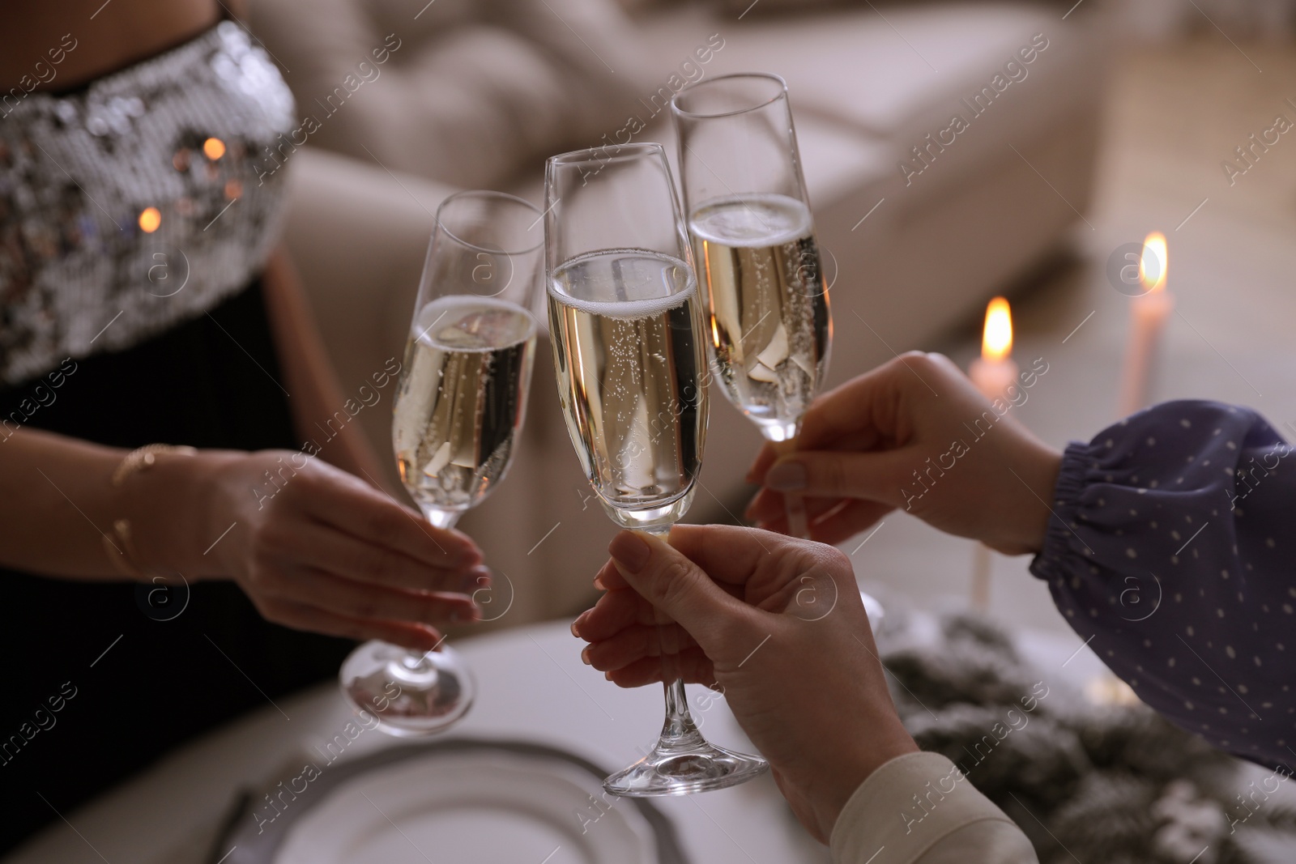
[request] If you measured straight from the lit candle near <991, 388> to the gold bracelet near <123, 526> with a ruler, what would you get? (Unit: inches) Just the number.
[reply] 18.9
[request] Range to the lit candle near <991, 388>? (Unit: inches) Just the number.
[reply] 39.2
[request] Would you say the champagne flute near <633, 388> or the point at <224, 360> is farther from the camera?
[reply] point at <224, 360>
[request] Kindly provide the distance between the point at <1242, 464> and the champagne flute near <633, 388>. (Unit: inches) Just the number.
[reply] 10.0
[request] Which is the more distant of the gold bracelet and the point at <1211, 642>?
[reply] gold bracelet
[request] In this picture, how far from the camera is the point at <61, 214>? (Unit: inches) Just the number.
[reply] 33.3
